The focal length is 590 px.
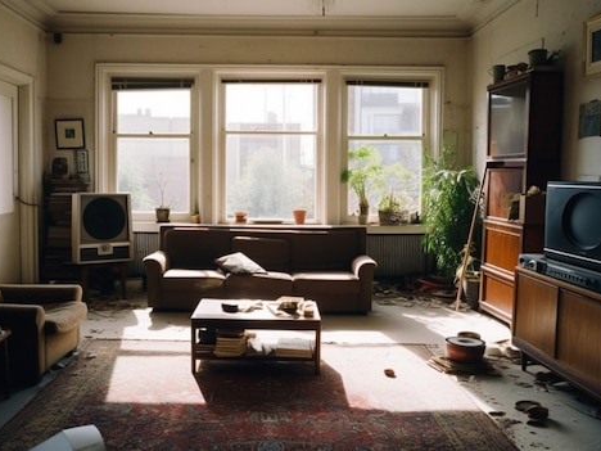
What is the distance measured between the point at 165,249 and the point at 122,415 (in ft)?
10.1

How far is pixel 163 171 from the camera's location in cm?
696

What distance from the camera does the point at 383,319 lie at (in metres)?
5.49

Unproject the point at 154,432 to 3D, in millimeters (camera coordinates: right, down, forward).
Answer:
(-745, 1056, 2998)

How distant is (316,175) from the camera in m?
7.07

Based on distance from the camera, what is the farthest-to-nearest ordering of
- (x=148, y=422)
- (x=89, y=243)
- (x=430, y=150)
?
(x=430, y=150)
(x=89, y=243)
(x=148, y=422)

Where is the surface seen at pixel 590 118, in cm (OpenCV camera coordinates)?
(220, -81, 457)

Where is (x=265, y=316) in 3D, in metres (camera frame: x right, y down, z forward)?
(-0.24, 0.62, 3.99)

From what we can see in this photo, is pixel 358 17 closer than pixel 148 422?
No

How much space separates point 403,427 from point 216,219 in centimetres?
427

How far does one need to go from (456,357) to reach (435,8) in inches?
157

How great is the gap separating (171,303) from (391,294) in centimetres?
243

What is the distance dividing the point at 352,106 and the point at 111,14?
2.92 m

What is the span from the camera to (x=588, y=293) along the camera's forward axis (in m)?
3.29

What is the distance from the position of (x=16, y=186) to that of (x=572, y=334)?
539 cm

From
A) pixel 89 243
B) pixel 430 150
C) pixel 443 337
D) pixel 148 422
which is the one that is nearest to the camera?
pixel 148 422

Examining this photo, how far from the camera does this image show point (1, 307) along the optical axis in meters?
3.58

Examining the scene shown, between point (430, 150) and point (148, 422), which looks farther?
point (430, 150)

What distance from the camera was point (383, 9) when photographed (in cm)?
640

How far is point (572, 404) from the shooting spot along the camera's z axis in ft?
11.6

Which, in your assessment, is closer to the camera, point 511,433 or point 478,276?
point 511,433

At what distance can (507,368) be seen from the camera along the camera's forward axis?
4.16 metres

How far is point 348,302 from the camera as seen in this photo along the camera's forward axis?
5.58 meters
